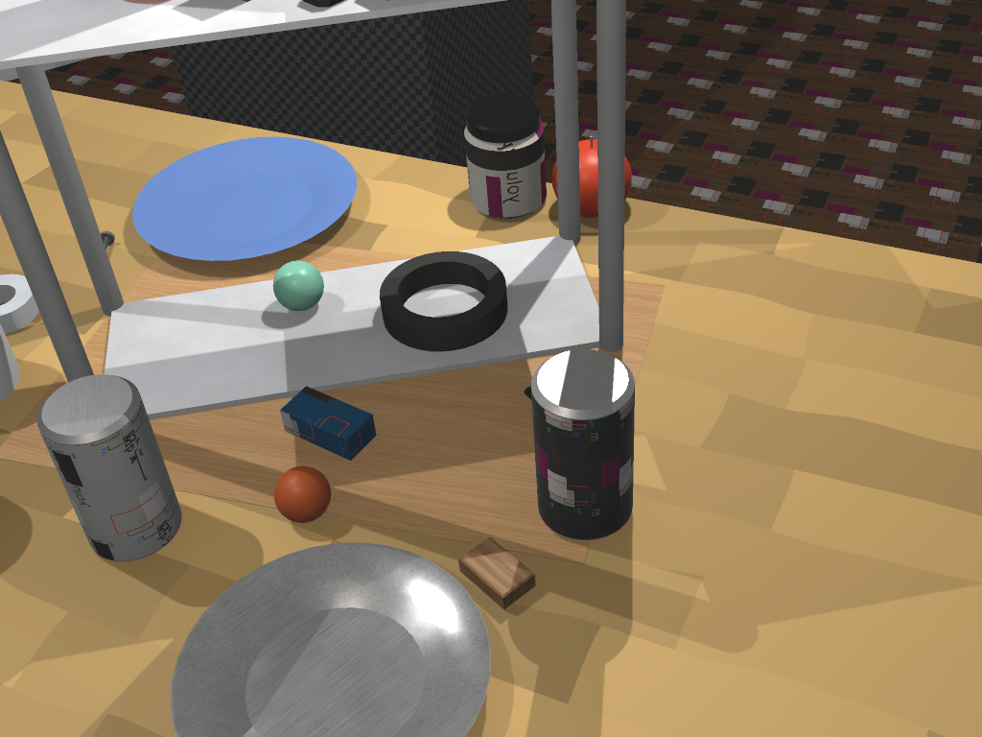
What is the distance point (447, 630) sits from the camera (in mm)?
748

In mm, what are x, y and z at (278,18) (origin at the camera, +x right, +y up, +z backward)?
(-134, 221, -749)

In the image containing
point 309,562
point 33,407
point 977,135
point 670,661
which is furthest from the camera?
point 977,135

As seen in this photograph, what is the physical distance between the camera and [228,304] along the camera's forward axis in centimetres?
103.0

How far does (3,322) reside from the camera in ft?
3.35

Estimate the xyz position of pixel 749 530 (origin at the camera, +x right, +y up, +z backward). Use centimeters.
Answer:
(17.6, -11.0, -80.8)

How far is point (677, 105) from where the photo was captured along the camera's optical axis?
308.7cm

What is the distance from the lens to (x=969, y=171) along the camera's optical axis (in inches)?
108.86

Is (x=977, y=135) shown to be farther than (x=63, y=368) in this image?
Yes

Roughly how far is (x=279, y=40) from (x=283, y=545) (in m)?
1.63

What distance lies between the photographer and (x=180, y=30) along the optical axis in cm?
74.6

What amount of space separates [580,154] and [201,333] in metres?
0.37

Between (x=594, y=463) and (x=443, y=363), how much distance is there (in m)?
0.23

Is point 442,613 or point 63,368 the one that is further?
point 63,368

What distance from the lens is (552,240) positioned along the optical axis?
1070 mm

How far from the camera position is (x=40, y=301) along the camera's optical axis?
83.6cm

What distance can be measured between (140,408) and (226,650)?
165 mm
